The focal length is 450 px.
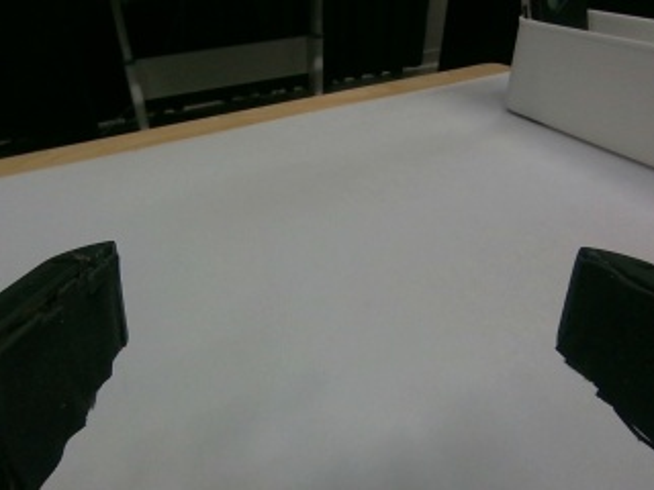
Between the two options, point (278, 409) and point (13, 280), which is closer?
point (278, 409)

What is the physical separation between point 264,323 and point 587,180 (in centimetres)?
30.4

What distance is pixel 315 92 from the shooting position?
1938 millimetres

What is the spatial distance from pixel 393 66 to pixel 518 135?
7.411ft

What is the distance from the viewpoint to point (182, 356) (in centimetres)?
22.4

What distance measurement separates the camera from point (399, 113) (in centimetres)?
50.4

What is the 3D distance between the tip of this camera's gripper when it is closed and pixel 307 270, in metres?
0.172

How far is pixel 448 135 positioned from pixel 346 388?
0.320 metres

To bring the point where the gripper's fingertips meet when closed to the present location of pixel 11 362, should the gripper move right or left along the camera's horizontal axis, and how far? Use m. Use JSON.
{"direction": "left", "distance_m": 0.045}

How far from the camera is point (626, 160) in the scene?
1.358 ft

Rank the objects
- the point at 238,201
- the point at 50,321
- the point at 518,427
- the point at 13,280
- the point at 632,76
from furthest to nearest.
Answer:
the point at 632,76 > the point at 238,201 > the point at 13,280 > the point at 518,427 > the point at 50,321

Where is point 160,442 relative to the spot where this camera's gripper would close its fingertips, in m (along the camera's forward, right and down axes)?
(0.075, -0.075, 0.083)

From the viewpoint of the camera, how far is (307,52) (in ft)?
6.158

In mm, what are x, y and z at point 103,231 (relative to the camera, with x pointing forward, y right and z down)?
(310, -162, -10)

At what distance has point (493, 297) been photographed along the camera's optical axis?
0.873ft

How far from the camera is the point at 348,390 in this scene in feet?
0.695

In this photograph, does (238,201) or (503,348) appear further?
(238,201)

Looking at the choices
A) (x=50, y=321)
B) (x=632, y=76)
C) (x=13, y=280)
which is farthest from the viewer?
(x=632, y=76)

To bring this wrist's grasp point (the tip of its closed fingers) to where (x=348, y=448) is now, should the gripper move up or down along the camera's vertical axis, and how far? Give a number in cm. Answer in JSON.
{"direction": "down", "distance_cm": 8.5}

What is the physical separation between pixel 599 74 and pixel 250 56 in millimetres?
1578

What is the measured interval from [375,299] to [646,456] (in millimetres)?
139

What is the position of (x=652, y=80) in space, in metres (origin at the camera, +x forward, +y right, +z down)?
(0.373, 0.263, -0.133)

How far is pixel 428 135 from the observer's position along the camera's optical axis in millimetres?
452

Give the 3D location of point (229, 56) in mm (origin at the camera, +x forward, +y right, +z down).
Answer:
(1713, -381, -740)

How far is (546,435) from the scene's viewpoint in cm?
19.7

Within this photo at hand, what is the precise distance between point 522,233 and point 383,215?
0.319ft

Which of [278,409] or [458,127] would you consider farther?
[458,127]
